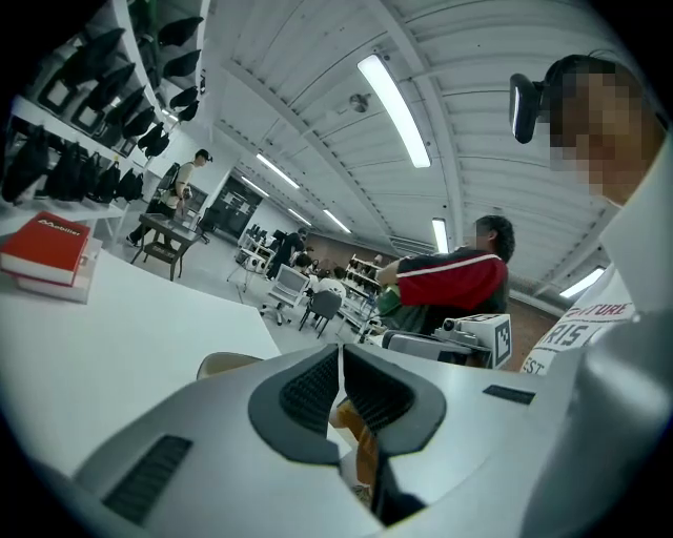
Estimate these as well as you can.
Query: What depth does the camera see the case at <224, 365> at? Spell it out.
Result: Twenty-three centimetres
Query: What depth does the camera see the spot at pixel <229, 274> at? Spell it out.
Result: Two hundred eighty-four centimetres
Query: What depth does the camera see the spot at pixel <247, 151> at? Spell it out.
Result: Three hundred twenty centimetres
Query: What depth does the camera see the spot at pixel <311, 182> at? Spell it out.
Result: Three hundred eighty-three centimetres
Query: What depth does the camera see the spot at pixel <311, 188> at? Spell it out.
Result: Four hundred eighteen centimetres
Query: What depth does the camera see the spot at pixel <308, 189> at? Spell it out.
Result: Four hundred thirty-three centimetres
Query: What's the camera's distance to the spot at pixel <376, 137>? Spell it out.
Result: One hundred seventy-one centimetres
